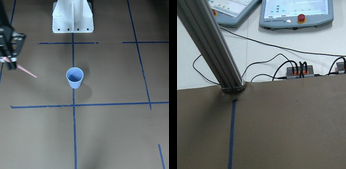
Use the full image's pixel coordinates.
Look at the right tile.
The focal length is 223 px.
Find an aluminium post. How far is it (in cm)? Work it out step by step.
Position in the image: (209, 42)
Endpoints: (197, 47), (221, 32)
Size in the image = √((221 − 197)² + (47 − 32)²) = 28 px
True size ≈ 6.7 cm
Depth = focal length × true size / size in the image = 223 × 6.7 / 28 = 53.4 cm
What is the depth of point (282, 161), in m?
0.562
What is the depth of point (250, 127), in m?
0.620
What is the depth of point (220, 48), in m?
0.530
